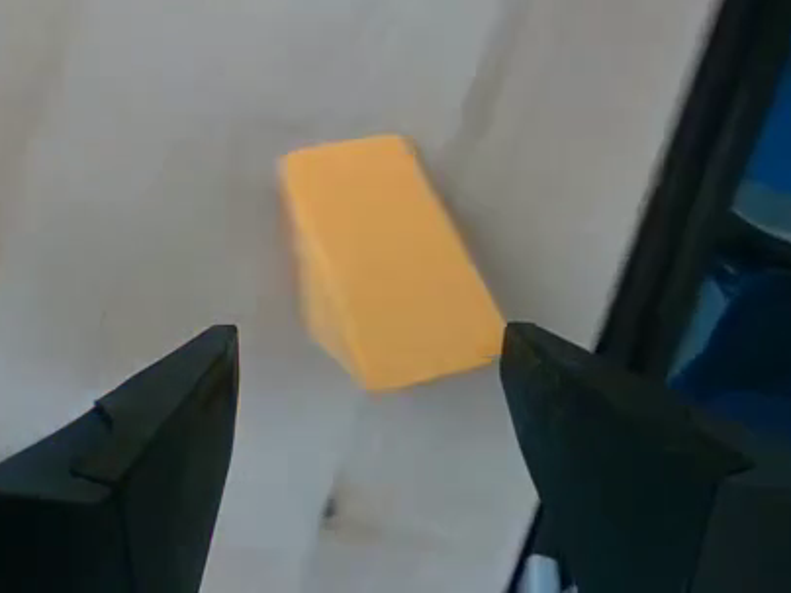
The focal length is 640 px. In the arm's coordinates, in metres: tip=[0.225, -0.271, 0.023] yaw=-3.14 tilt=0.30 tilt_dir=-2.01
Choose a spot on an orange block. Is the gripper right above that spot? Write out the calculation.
Orange block: at (388, 261)
Spot straight below the gripper: (376, 350)
Error right in the image ≈ 0.004 m
Error up in the image ≈ 0.015 m
Image right, in the arm's axes = (cos(yaw), sin(yaw)) = (cos(-3.14), sin(-3.14)) = (-1.000, -0.002)
Image up, in the arm's axes = (-sin(yaw), cos(yaw)) = (0.002, -1.000)
Move = error right × image right + error up × image up = 0.004 × (-1.000, -0.002) + 0.015 × (0.002, -1.000) = (-0.004, -0.015) m
Goal = tip + move = (0.225, -0.271) + (-0.004, -0.015) = (0.221, -0.286) m
Distance to move = √((-0.004)² + (-0.015)²) = 0.016 m
Lined up (within 0.02 m)? 0.016 < 0.02, so yes
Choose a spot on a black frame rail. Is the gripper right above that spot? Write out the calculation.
Black frame rail: at (713, 182)
Spot straight below the gripper: (376, 350)
Error right in the image ≈ 0.090 m
Error up in the image ≈ 0.030 m
Image right, in the arm's axes = (cos(yaw), sin(yaw)) = (cos(-3.14), sin(-3.14)) = (-1.000, -0.002)
Image up, in the arm's axes = (-sin(yaw), cos(yaw)) = (0.002, -1.000)
Move = error right × image right + error up × image up = 0.090 × (-1.000, -0.002) + 0.030 × (0.002, -1.000) = (-0.090, -0.030) m
Goal = tip + move = (0.225, -0.271) + (-0.090, -0.030) = (0.135, -0.301) m
Distance to move = √((-0.090)² + (-0.030)²) = 0.095 m
Lined up (within 0.02 m)? 0.095 ≥ 0.02, so no
